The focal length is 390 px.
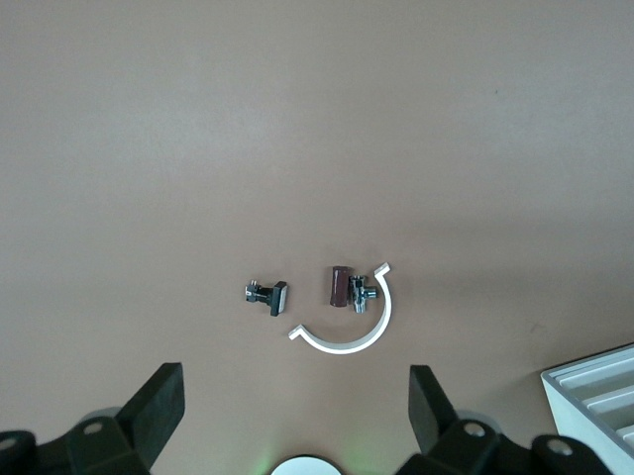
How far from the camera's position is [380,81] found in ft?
1.862

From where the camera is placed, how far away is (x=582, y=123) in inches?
22.38

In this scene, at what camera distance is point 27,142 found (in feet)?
1.971

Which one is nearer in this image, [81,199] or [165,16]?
[165,16]

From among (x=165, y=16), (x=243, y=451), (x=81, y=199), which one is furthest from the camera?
(x=243, y=451)

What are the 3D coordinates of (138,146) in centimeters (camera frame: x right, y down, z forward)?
(-28.5, -14.9, 59.7)

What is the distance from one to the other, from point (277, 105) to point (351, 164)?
0.467 ft

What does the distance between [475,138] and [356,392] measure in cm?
46.0

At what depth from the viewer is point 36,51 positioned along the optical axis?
57.5cm

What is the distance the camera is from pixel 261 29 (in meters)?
0.559

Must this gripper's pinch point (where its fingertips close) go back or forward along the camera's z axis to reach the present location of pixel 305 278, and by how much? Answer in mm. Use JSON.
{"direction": "forward", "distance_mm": 463}

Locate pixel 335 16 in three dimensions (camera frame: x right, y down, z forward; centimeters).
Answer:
(2.2, -32.7, 55.3)

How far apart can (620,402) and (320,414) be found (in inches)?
17.97

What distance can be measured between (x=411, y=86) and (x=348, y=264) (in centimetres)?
28.7

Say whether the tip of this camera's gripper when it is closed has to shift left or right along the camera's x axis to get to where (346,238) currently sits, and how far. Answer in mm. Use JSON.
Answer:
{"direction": "right", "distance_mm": 52}

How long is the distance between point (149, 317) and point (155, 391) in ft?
1.903

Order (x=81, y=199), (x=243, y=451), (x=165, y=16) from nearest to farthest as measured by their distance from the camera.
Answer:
(x=165, y=16), (x=81, y=199), (x=243, y=451)

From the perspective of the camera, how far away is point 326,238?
614mm

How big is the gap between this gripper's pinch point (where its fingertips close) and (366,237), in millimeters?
460

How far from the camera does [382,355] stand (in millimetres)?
648

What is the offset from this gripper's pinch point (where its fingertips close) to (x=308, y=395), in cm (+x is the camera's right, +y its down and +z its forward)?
(-1.0, 20.5, 50.2)

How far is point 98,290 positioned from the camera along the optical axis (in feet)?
2.110

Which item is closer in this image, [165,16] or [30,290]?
[165,16]

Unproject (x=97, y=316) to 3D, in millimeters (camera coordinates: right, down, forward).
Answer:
(-381, 127, 652)

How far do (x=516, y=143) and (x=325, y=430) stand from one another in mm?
572

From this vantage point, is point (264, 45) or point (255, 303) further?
point (255, 303)

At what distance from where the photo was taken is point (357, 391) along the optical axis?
2.171 ft
